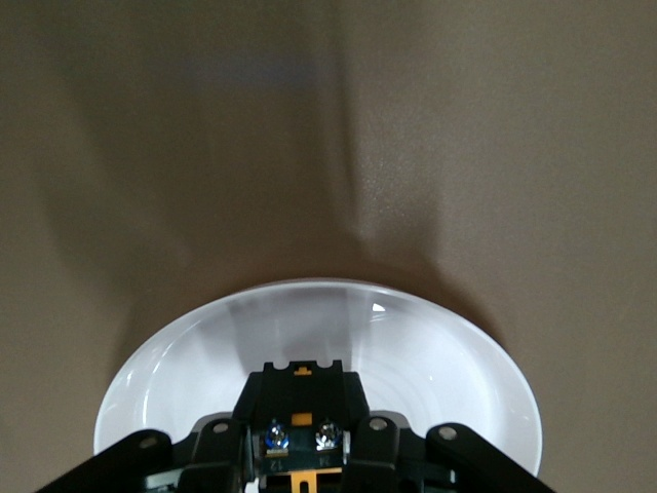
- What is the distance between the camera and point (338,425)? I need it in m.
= 0.113
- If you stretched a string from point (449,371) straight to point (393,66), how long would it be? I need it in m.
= 0.111
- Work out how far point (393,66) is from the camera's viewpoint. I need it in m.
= 0.119
